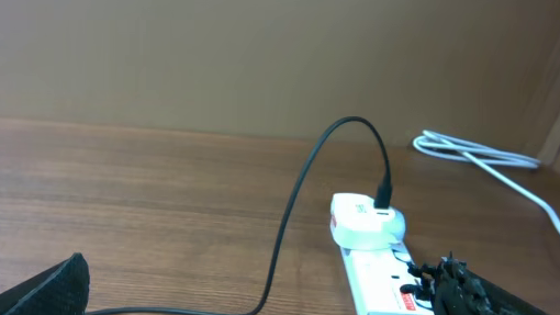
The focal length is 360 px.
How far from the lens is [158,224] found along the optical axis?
1.276 feet

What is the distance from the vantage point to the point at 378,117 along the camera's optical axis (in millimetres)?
631

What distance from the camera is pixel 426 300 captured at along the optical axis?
308mm

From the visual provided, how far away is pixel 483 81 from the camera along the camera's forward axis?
2.000ft

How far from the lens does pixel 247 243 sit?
0.379m

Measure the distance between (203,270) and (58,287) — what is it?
27.1 centimetres

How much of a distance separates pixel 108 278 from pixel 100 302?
0.086ft

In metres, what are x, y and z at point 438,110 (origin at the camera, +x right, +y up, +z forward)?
(0.274, 0.083, 0.629)

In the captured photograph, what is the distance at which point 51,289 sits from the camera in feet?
0.248

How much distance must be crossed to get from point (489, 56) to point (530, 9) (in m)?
0.086

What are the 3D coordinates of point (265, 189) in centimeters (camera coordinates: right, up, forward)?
(-2.0, -4.2, 47.8)

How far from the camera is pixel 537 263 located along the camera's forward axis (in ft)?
1.331

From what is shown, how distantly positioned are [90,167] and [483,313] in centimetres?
50.2

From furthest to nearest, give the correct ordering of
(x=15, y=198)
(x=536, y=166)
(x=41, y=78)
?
(x=536, y=166) → (x=41, y=78) → (x=15, y=198)

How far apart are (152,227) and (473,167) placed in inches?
20.41

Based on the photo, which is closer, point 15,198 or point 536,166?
point 15,198

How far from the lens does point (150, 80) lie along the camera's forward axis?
576 mm

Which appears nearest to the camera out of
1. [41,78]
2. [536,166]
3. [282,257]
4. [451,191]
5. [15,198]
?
[282,257]

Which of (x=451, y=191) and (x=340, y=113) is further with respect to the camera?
(x=340, y=113)

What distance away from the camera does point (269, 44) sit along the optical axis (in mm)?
562

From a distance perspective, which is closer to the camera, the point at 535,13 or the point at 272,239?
the point at 272,239

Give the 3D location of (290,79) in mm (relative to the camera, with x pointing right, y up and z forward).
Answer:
(17, 130, 590)

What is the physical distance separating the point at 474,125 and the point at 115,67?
0.625 m
